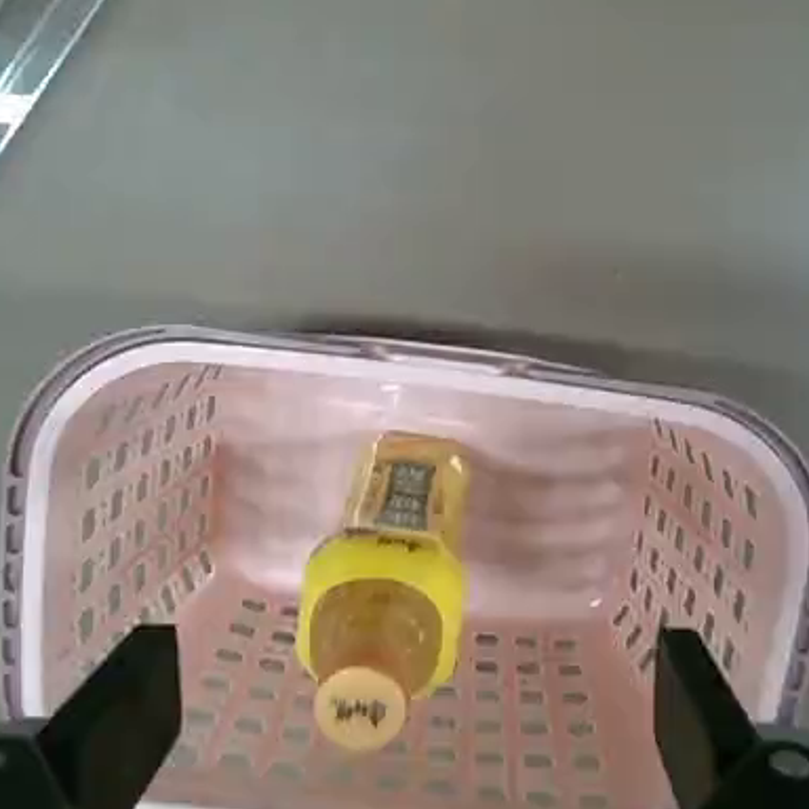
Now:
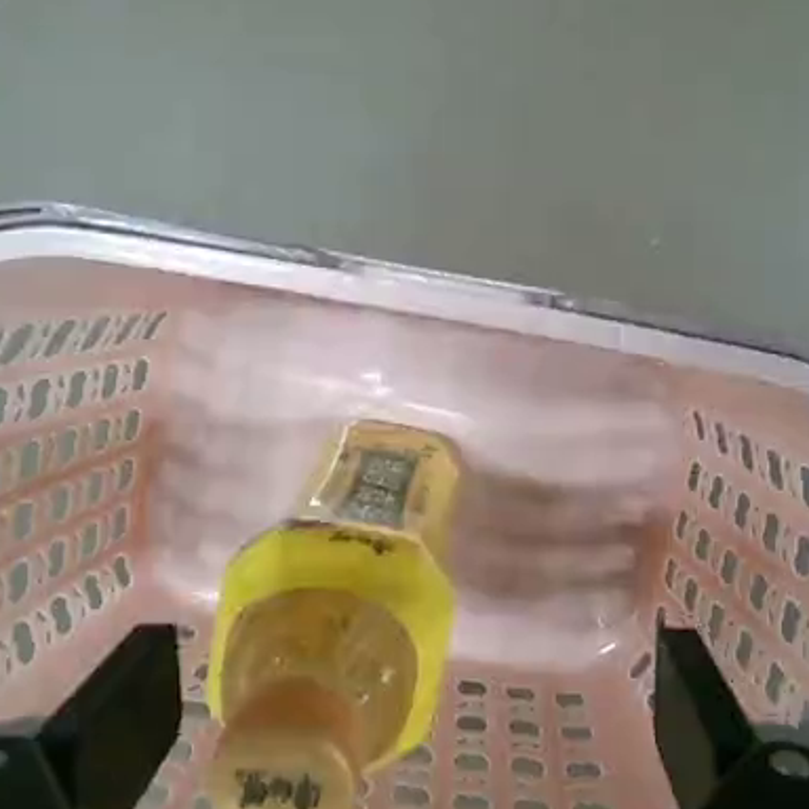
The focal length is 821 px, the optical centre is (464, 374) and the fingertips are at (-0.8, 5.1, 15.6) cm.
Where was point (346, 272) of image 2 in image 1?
[374, 361]
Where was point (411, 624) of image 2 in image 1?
[437, 599]
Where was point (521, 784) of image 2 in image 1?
[526, 709]
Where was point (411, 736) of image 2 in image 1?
[441, 677]
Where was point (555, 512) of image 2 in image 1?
[547, 496]
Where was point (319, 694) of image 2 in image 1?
[377, 650]
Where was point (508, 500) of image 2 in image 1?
[510, 487]
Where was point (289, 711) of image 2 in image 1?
[360, 661]
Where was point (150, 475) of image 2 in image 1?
[222, 484]
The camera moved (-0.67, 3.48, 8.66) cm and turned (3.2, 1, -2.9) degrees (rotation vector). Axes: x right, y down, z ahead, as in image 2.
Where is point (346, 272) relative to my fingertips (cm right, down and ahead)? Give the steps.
Same point in image 1: (374, 361)
Lens distortion: small
Corrected for the turn = (374, 361) rotated by (-3.2, -1, 2.9) degrees = (359, 402)
Shift in y = 402 - 272 = 130 px
Pixels from centre = 402 - 374 = 28 px
Depth = (focal length * move down - pixels from centre * move ahead) / shift = (821 * 3.48 - 28 * 8.66) / 130 = (2857.08 - 242.48) / 130 = 2614.6 / 130 = 20.1 cm
Right of the camera = (x - centre x) * depth / focal length = (346 - 464) * 20.1 / 821 = -2.9 cm
Down from the camera = (y - centre y) * depth / focal length = (272 - 374) * 20.1 / 821 = -2.5 cm
Offset = (right, down, depth) - fingertips = (-2.9, -2.5, 20.1) - (-0.8, 5.1, 15.6) = (-2.1, -7.6, 4.5) cm
Between the fingers? no
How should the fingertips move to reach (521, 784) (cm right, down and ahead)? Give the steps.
Same point in image 1: (526, 709)
Lens distortion: small
Corrected for the turn = (526, 709) rotated by (-3.2, -1, 2.9) degrees = (494, 766)
Shift in x = 494 - 521 = -27 px
Pixels from centre = 494 - 464 = 30 px
Depth = (focal length * move right - pixels from centre * move ahead) / shift = (821 * (-0.67) - 30 * 8.66) / (-27) = (-550.07 - 259.8) / (-27) = -809.87 / (-27) = 30.0 cm
Right of the camera ≈ 2.1 cm
Down from the camera ≈ 15.2 cm
Offset = (right, down, depth) - fingertips = (2.1, 15.2, 30.0) - (-0.8, 5.1, 15.6) = (2.9, 10.1, 14.4) cm
Between the fingers? no
